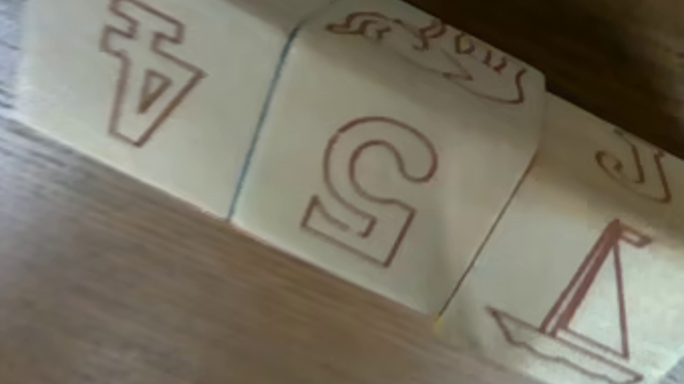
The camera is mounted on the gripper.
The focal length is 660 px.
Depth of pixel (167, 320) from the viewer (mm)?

Around 144 mm

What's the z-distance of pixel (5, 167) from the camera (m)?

Around 0.137 m

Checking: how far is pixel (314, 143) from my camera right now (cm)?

Around 8.0 cm

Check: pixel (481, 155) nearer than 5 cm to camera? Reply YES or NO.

NO

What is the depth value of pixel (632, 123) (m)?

Around 0.096 m

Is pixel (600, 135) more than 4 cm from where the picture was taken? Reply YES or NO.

YES

